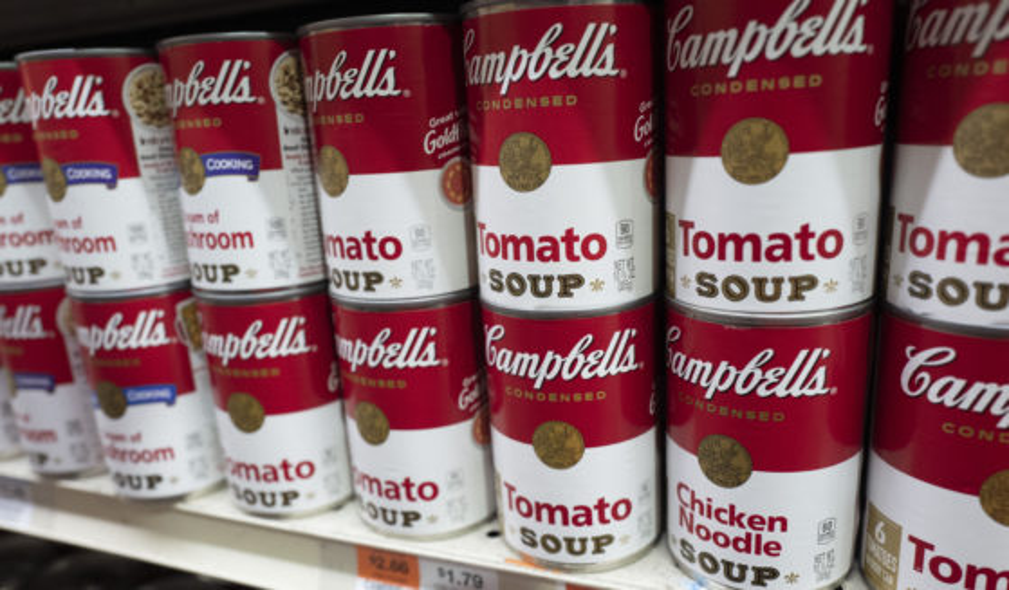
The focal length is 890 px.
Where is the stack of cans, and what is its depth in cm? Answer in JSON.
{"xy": [401, 267], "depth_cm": 34.6}
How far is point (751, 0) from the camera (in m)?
0.281
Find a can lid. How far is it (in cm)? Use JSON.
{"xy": [378, 22], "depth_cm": 32.4}
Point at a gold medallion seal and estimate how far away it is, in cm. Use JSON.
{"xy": [755, 150], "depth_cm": 28.8}
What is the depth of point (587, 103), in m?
0.306
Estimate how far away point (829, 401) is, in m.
0.310
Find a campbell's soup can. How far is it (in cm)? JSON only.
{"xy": [390, 156], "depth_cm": 33.6}
